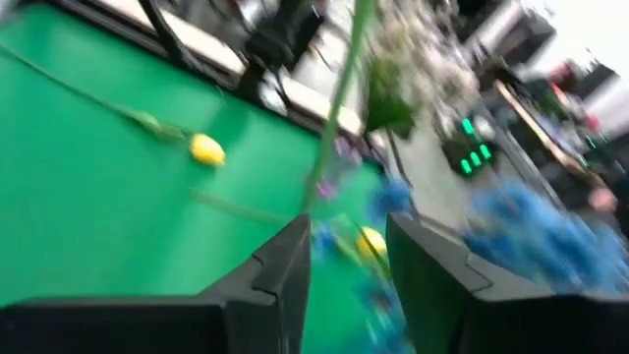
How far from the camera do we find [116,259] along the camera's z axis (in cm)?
34.6

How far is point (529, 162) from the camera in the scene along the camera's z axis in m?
2.97

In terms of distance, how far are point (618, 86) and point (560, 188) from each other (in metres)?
1.32

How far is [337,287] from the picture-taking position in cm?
48.4

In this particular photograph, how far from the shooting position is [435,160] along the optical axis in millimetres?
3280

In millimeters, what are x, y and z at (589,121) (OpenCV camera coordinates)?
(2693, -525, 3054)

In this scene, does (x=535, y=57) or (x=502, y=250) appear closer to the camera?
(x=502, y=250)

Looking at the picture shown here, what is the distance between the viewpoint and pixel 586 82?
131.77 inches

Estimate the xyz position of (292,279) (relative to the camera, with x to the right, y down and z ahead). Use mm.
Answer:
(-4, 23, 70)

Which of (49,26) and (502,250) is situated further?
(49,26)

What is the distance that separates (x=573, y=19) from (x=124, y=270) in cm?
479.4

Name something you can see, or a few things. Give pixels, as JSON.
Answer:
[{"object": "thin stalk", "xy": [338, 98]}]

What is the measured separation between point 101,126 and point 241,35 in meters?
0.27

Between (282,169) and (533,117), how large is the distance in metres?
3.35

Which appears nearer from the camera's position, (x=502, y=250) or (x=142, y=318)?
(x=142, y=318)

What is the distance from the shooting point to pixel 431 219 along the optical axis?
8.066ft

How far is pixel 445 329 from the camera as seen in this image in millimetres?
66

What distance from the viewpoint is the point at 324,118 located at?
0.77 meters
